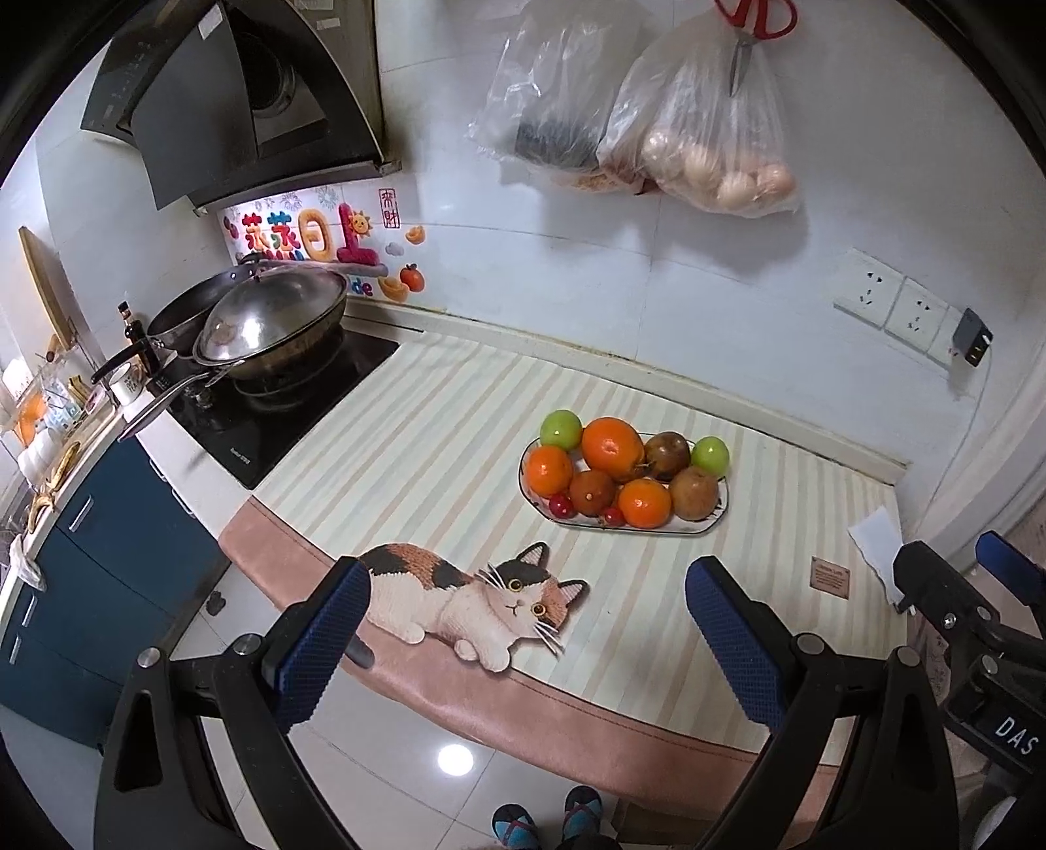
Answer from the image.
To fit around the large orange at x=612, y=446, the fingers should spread 8.2 centimetres.
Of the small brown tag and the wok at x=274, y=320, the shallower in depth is the small brown tag.
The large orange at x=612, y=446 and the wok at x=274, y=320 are 54.9 centimetres apart.
